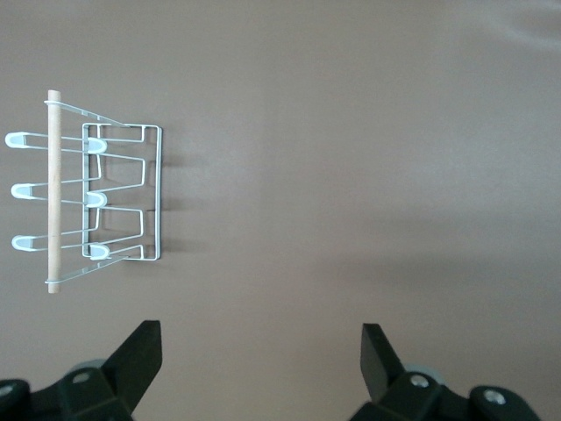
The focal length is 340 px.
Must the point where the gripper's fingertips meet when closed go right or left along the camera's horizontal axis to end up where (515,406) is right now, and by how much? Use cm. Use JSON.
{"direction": "right", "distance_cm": 7.5}

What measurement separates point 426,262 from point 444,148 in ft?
0.629

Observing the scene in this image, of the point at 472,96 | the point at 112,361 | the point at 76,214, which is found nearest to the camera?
the point at 112,361

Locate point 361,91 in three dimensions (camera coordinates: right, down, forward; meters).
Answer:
(0.129, -0.202, 0.557)

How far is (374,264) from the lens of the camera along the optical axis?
0.575 metres

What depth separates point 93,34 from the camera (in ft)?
1.866

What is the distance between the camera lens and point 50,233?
417mm

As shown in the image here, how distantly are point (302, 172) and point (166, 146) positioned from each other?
0.236 meters

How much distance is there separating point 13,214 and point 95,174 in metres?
0.170

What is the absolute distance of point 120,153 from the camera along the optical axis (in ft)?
1.900

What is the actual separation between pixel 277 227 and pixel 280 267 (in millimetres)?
69

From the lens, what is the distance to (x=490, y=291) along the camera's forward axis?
569 mm

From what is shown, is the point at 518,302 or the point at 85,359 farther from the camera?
the point at 85,359

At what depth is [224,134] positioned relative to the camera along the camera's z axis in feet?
1.873

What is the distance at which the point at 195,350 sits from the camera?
23.54 inches

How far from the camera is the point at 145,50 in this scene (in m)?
0.567

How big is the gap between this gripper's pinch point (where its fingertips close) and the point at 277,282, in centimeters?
42.3

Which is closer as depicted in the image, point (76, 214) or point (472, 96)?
point (472, 96)

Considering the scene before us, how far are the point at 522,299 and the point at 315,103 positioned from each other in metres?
0.481

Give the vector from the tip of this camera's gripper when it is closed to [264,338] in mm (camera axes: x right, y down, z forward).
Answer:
(-23, 155, 427)

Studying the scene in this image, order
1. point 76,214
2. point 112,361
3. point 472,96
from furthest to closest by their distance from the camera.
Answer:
point 76,214 → point 472,96 → point 112,361

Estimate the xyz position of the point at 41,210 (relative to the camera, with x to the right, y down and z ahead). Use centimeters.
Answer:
(-42.6, -0.6, 59.3)

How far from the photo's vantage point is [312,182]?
0.570 metres

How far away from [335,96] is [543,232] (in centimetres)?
41.2

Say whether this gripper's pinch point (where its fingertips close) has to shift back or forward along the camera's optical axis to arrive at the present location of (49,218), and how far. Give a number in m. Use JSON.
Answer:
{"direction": "forward", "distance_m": 0.251}

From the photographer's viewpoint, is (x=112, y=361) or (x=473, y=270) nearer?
(x=112, y=361)

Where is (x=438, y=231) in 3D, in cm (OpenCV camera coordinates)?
(26.0, 2.8, 56.7)
